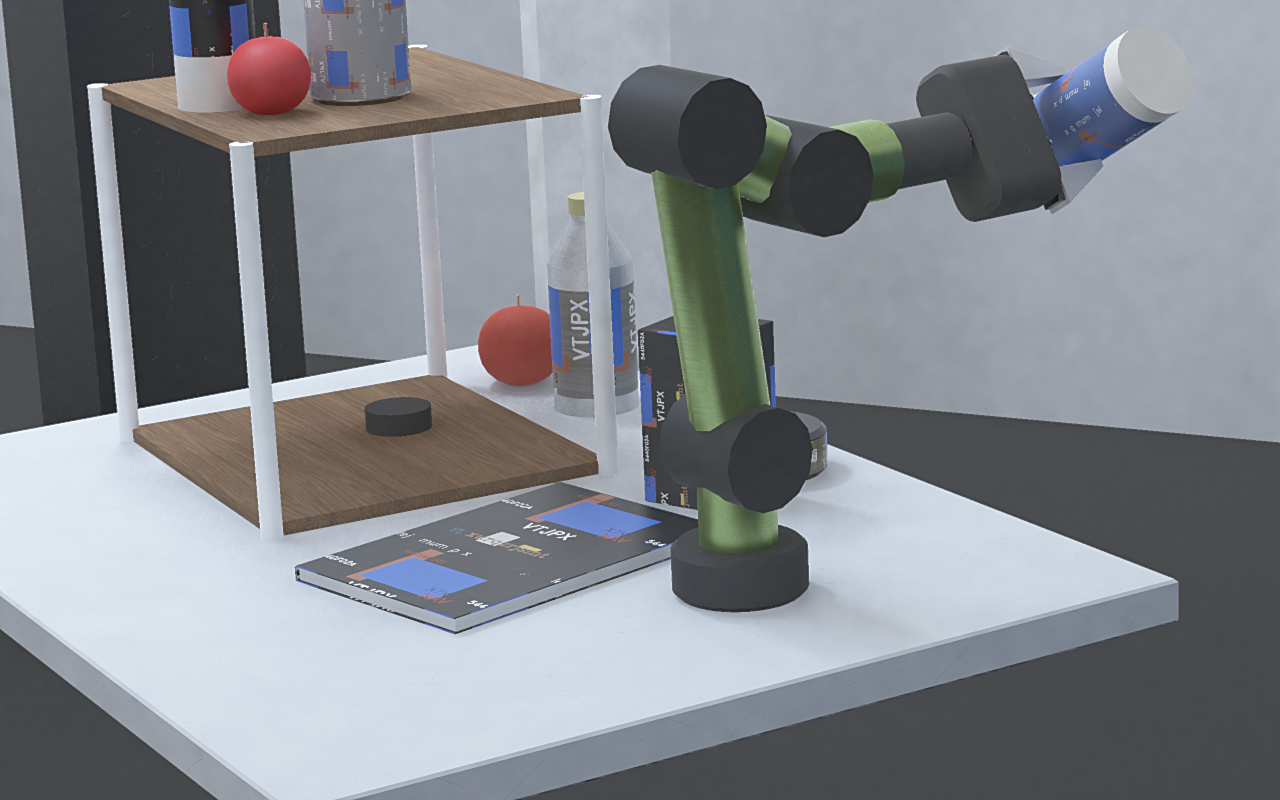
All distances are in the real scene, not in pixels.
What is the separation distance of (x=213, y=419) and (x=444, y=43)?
312.6 cm

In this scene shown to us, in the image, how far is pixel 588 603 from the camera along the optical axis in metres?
2.022

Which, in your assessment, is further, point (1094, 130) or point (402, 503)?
point (402, 503)

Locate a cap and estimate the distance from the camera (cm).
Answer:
(398, 416), 238.1 cm

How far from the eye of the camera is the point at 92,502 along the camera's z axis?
2288 millimetres

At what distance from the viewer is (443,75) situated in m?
2.348

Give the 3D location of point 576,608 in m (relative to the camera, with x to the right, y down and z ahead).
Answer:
(-0.041, 0.136, 2.014)

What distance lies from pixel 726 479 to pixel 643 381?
0.839 feet

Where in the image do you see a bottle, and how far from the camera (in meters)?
[576, 319], 2.432 meters

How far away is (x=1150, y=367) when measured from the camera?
5.062m

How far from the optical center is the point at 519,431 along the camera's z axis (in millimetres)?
2385

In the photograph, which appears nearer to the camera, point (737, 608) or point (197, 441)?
point (737, 608)

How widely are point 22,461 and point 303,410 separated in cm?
22.6

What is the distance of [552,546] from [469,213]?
351.4cm

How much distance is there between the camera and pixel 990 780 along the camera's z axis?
3701 mm

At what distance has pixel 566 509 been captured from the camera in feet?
7.163

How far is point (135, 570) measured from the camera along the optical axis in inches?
83.82

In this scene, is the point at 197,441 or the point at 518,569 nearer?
the point at 518,569

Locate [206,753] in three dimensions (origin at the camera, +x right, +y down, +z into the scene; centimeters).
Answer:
(-25.3, 20.7, 180.5)
